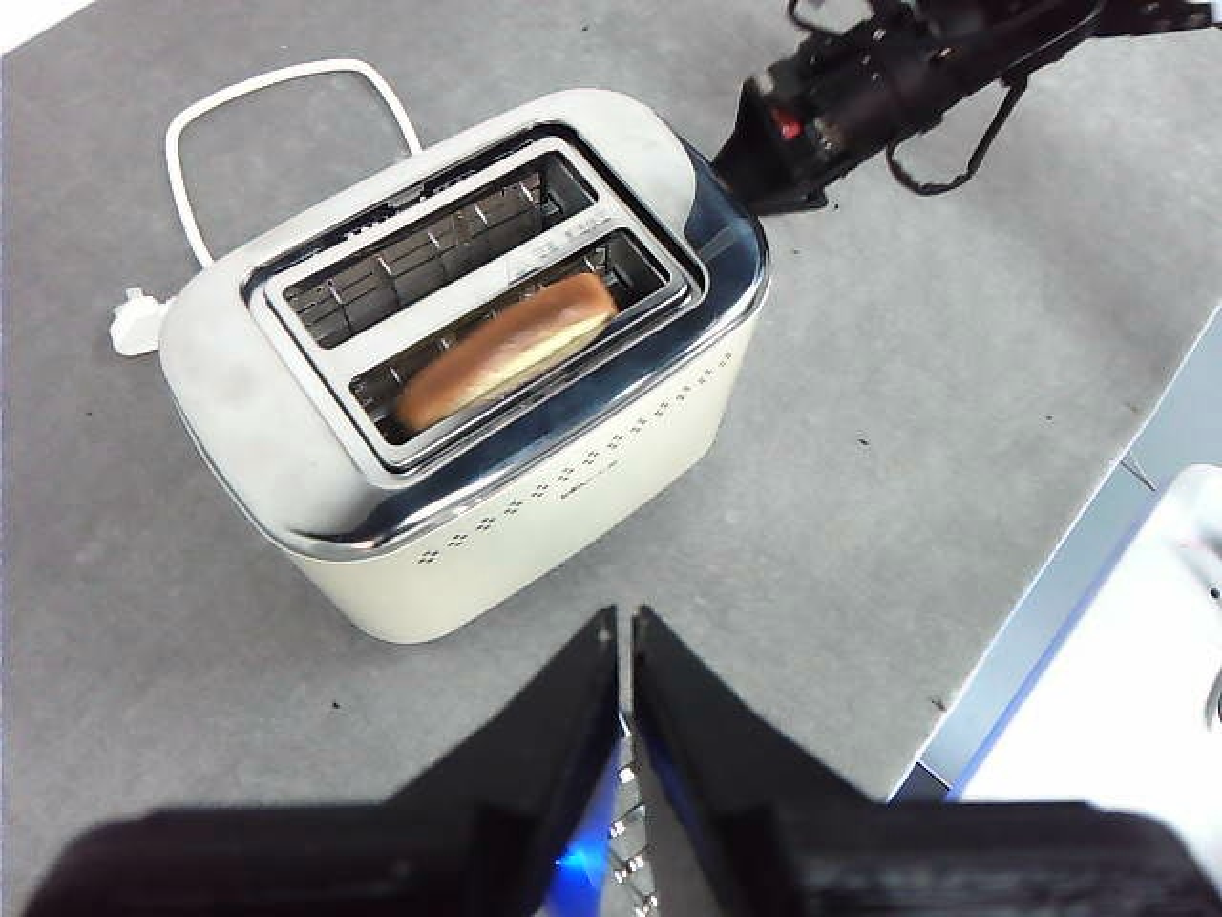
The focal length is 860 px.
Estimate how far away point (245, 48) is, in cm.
63.9
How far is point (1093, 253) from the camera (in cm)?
62.4
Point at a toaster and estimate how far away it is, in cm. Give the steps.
Location: (294, 342)
Edges: (240, 506), (728, 195)
Size in the image = √((728 - 240)² + (506 - 195)²) = 579 px
Real size ≈ 24.2 cm
Depth = focal length · real size / size in the image = 860 · 24.2 / 579 = 35.9 cm
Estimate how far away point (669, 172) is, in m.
0.393
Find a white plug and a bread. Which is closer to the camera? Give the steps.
White plug: pixel (138, 319), depth ≈ 52.5 cm
Bread: pixel (548, 325), depth ≈ 34.0 cm
Comparison: 34.0 < 52.5
Closer to the camera: bread
